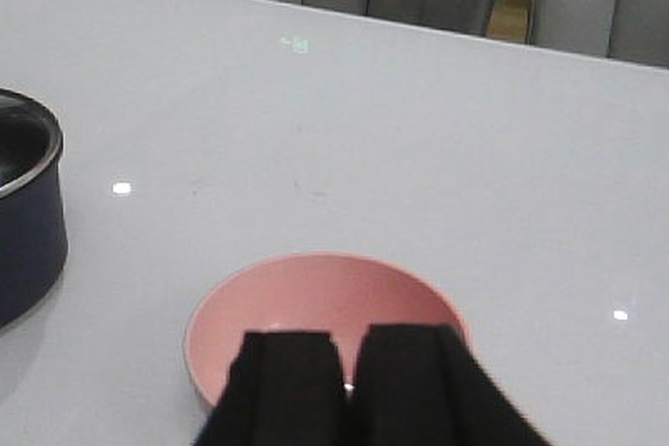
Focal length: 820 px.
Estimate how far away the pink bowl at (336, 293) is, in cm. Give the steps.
Physical size ≈ 13.1 cm
Edge pixels: (184, 340), (446, 299)
Size in pixels = sqrt((446 - 184)^2 + (340 - 299)^2) = 265 px
Depth = focal length * physical size / size in pixels = 820 * 13.1 / 265 = 40.5 cm
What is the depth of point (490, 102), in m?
0.764
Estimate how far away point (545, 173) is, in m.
0.649
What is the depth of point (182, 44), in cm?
85.9
